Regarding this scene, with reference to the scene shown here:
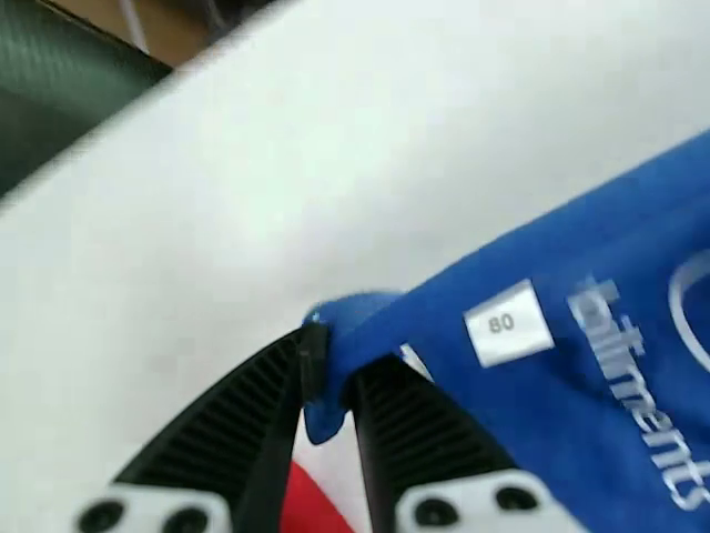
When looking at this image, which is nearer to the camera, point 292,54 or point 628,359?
point 628,359

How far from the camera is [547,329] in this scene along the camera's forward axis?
0.174 metres

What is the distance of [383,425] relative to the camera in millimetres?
93

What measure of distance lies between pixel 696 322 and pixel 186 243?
0.234 meters

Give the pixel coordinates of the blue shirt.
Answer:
(578, 366)

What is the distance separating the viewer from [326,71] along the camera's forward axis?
25.5 centimetres

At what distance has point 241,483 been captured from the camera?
80 millimetres

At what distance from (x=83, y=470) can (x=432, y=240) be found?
23.9 centimetres

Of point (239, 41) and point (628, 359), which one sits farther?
point (239, 41)

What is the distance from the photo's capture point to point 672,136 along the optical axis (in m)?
0.205

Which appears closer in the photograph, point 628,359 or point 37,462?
point 628,359

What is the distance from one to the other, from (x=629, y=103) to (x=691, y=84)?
24 millimetres

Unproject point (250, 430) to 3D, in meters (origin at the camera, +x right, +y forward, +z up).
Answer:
(-0.017, 0.092, -0.031)

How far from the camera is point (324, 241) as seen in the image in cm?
25.2

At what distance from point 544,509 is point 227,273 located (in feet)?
0.718

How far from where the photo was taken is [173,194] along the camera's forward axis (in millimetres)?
285

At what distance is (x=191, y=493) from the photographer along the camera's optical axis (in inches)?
3.05

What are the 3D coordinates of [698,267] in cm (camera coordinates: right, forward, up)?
(11.7, 16.6, -0.2)
